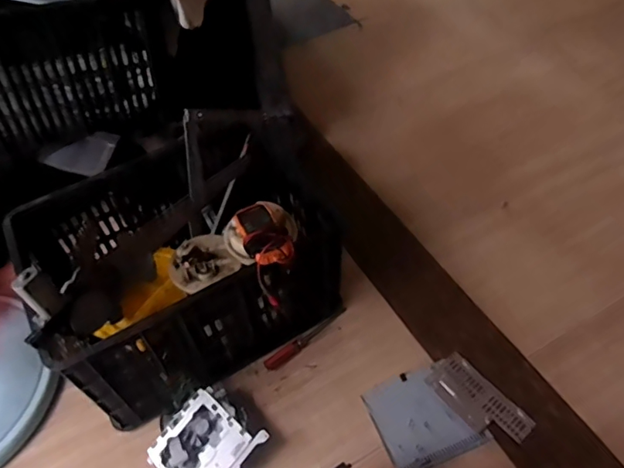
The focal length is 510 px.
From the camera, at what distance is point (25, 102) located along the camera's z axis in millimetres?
979

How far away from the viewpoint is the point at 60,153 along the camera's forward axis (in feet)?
3.482

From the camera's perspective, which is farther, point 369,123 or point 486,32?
point 486,32

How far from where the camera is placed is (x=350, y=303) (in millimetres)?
1051

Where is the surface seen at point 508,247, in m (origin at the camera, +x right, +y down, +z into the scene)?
(0.455, 0.030, 1.187)

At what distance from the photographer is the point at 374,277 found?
42.82 inches

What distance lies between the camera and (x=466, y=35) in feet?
5.670

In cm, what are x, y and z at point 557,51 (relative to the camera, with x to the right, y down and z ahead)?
(75.4, -56.2, 157.2)

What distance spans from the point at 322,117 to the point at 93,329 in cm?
92.3

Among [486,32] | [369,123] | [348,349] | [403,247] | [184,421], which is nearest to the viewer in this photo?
[184,421]

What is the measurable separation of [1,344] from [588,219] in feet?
4.265

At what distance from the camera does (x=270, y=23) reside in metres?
1.674

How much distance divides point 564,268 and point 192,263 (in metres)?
0.846

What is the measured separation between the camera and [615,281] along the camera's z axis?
3.782ft

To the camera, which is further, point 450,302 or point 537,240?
point 537,240

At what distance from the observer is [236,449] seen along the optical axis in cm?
81.8

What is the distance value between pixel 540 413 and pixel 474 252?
0.383m

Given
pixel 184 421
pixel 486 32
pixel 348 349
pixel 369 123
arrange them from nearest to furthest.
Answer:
pixel 184 421 < pixel 348 349 < pixel 369 123 < pixel 486 32

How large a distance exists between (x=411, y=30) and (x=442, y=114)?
517mm

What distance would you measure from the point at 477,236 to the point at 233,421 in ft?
2.243

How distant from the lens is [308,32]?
6.327ft

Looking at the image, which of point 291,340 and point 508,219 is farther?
point 508,219

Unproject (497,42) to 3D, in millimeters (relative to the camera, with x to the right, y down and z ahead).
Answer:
(613, -634, 1682)
